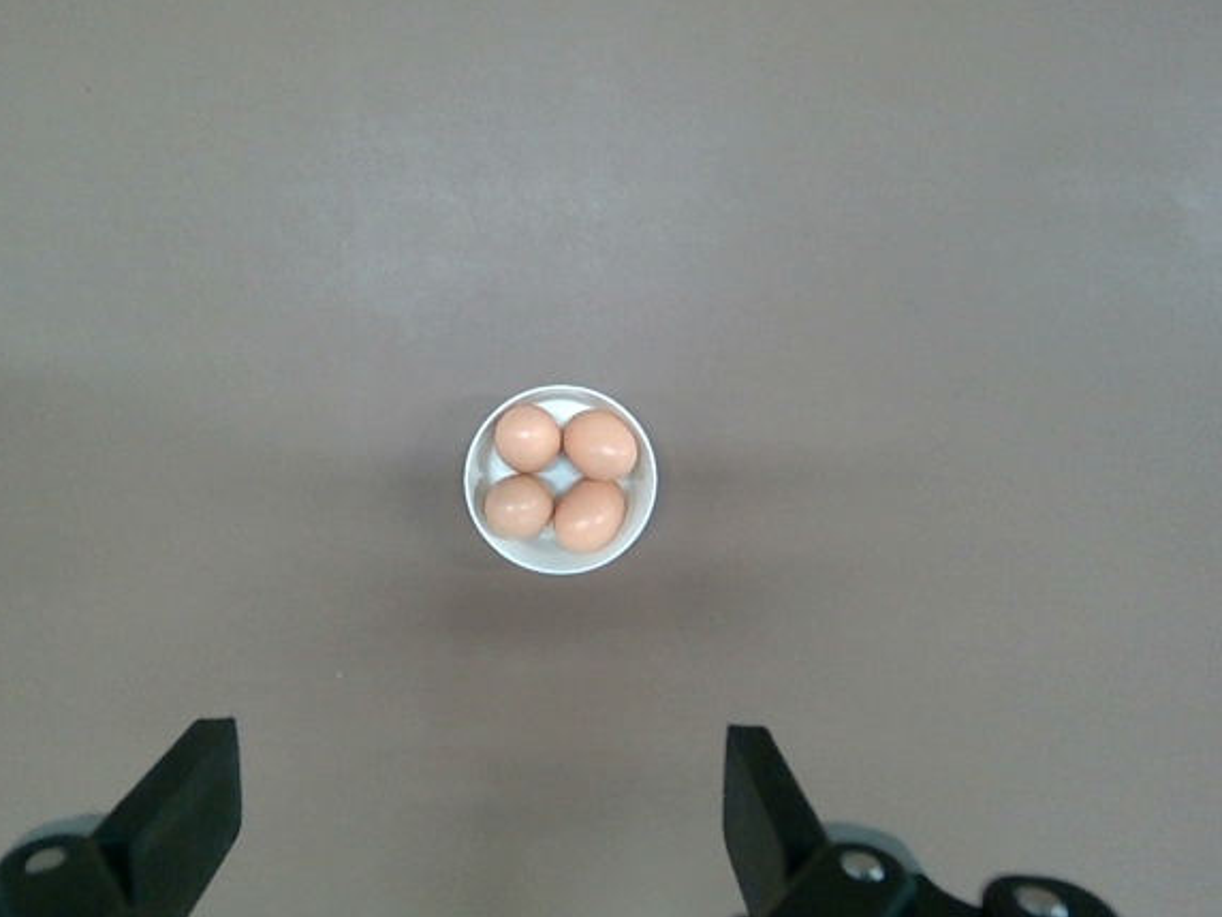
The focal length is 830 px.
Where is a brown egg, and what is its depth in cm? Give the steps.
Pixel: (588, 518)
Edges: (589, 479), (589, 550)
Span in the image = 550 − 479 = 71 px
Real span ≈ 4.4 cm
Depth = focal length × real span / span in the image = 830 × 4.4 / 71 = 51.4 cm
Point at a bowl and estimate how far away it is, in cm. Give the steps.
Pixel: (535, 554)
Edges: (464, 479), (656, 479)
Span in the image = 656 − 464 = 192 px
Real span ≈ 12.2 cm
Depth = focal length × real span / span in the image = 830 × 12.2 / 192 = 52.7 cm
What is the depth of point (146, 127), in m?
0.528
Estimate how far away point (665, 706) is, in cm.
58.8
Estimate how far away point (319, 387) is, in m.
0.553
